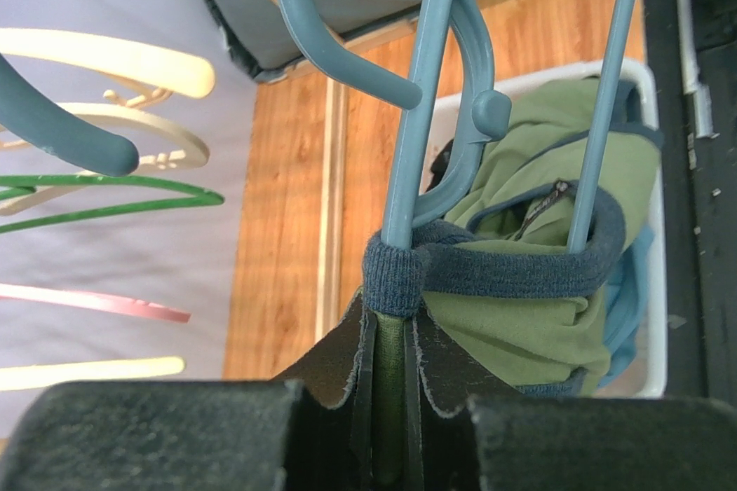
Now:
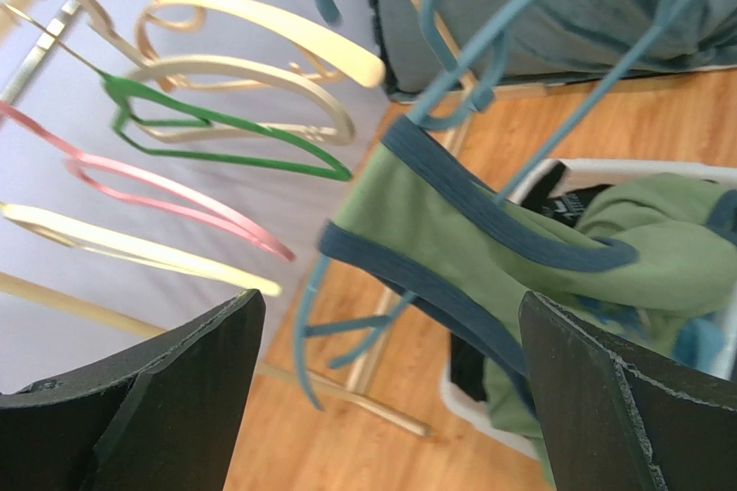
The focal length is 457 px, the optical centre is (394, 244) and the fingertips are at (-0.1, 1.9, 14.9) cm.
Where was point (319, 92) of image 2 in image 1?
[145, 119]
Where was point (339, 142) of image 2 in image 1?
[196, 163]
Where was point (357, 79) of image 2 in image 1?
[185, 92]
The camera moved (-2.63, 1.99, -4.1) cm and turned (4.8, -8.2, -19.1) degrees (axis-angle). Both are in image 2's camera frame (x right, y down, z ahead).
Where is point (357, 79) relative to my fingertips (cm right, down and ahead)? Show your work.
Same point in image 1: (185, 92)
Lens distortion: small
With the camera's turn undone = (185, 92) rotated by (-4.8, 8.2, 19.1) degrees = (313, 94)
Parallax in x = 313 - 357 = -44 px
Pixels from centre = 313 - 394 = -81 px
Depth = (focal length * move right - pixels from centre * move ahead) / parallax = (457 * (-2.63) - (-81) * (-4.1)) / (-44) = (-1201.91 - 332.1) / (-44) = -1534.01 / (-44) = 34.9 cm
Right of the camera = (x - centre x) * depth / focal length = (357 - 394) * 34.9 / 457 = -2.8 cm
Down from the camera = (y - centre y) * depth / focal length = (79 - 244) * 34.9 / 457 = -12.6 cm
From the fingertips = (right, down, depth) - fingertips = (-2.8, -12.6, 34.9) - (-0.1, 1.9, 14.9) = (-2.7, -14.5, 20.0) cm
Would the fingertips close on that exact spot? no
